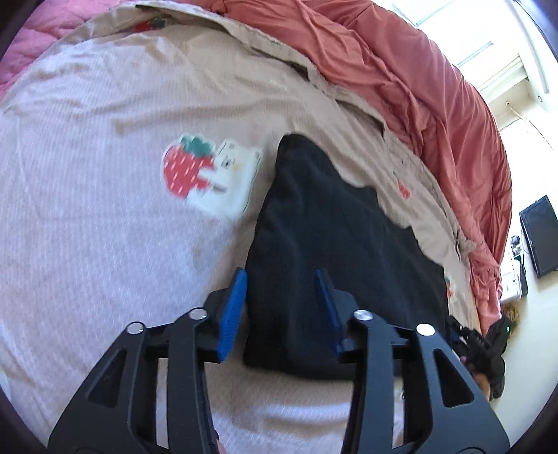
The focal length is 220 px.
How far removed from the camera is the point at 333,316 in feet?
0.253

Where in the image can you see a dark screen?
(538, 235)

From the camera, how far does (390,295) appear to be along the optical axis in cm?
20.1

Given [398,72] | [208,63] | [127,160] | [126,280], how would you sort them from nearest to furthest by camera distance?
[126,280] → [127,160] → [208,63] → [398,72]

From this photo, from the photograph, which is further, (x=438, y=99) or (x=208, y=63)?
(x=438, y=99)

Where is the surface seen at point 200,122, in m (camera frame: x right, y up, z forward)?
(-0.080, 0.103, 0.193)

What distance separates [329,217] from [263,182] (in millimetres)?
72

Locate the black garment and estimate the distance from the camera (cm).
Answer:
[334,251], 18.5 cm

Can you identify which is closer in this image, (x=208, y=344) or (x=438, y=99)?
(x=208, y=344)

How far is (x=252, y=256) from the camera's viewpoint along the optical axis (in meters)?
0.147

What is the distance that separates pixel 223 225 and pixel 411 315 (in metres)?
0.253

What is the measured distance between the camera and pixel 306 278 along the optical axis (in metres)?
0.159

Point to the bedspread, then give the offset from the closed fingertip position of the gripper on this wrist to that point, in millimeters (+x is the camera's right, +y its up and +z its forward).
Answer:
(105, 227), offset (-119, 32, -18)

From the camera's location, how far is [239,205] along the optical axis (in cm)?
18.2

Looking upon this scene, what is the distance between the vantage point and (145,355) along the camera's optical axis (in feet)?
0.177

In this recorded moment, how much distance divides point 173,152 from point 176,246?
0.087m

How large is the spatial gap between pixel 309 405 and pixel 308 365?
0.173 ft

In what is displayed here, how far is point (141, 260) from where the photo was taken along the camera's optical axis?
12.0 centimetres

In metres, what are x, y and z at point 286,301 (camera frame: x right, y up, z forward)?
(0.005, -0.051, 0.132)

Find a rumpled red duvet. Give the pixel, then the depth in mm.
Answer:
[418,87], 410 mm

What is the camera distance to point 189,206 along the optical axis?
0.157 metres
